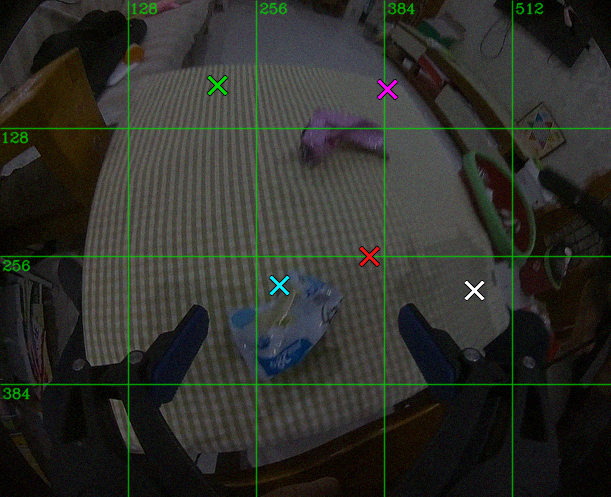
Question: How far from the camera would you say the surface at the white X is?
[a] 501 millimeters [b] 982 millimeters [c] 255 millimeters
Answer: c

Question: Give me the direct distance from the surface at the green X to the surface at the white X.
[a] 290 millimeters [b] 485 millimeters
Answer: b

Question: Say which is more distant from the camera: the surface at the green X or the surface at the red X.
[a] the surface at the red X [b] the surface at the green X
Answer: b

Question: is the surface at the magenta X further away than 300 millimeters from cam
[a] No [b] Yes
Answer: b

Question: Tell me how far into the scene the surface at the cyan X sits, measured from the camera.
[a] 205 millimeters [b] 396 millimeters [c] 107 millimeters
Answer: a

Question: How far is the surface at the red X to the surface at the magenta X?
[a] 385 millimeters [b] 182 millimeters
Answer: a

